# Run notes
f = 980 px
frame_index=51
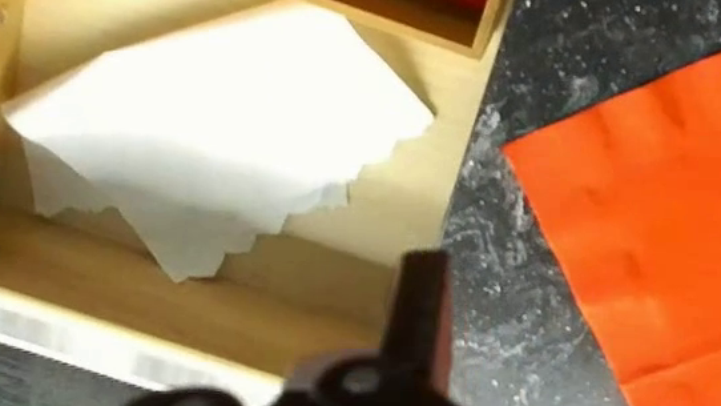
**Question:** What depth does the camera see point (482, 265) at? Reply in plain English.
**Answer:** Approximately 420 mm.

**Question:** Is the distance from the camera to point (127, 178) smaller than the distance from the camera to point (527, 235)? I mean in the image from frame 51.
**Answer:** No

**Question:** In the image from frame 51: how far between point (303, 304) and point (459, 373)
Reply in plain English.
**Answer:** I get 200 mm.

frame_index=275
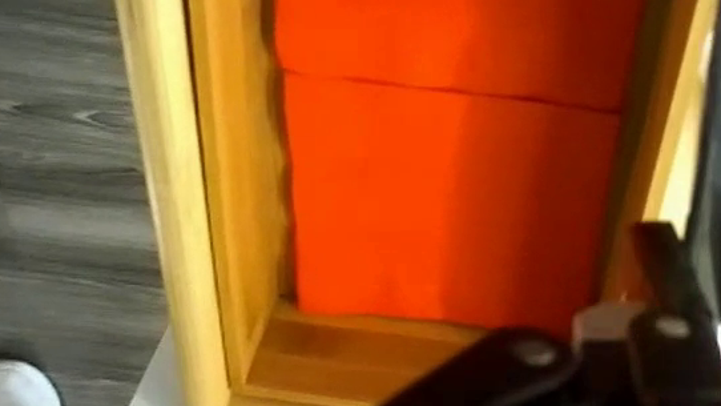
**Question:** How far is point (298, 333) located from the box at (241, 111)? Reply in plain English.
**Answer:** 120 mm

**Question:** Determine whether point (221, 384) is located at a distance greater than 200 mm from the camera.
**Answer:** Yes

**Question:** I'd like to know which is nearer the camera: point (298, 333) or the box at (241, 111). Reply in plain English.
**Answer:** The box at (241, 111) is nearer the lens.

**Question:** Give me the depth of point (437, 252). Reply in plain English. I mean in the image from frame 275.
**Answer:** 415 mm or so.

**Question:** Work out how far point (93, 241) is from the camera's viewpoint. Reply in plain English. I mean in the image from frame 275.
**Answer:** Estimated at 1541 mm.

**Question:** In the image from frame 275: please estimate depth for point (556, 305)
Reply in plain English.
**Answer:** Looks like 424 mm.

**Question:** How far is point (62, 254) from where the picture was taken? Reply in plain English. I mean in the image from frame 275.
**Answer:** About 1568 mm from the camera.

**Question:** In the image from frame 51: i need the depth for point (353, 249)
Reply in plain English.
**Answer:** About 606 mm.

